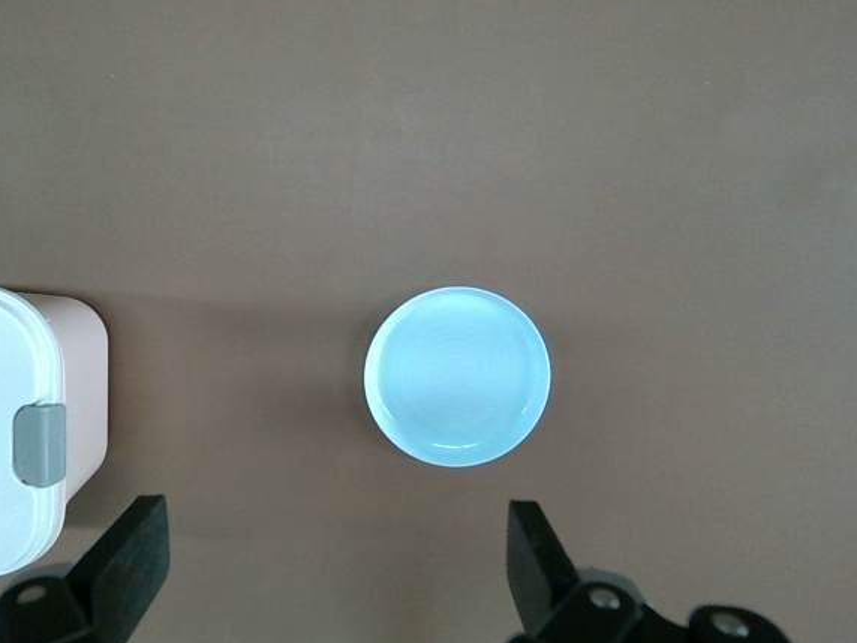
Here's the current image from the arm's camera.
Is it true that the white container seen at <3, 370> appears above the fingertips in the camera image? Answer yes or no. yes
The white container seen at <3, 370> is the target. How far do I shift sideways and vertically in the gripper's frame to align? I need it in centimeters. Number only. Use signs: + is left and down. (27.7, 2.6)
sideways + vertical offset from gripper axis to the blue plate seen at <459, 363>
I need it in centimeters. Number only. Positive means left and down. (-9.3, 5.1)
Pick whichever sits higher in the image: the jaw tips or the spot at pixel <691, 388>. the spot at pixel <691, 388>
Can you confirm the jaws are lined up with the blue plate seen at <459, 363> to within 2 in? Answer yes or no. no
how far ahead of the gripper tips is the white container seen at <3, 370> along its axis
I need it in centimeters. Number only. 28.0
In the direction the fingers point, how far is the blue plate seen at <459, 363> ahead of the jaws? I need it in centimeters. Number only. 41.8
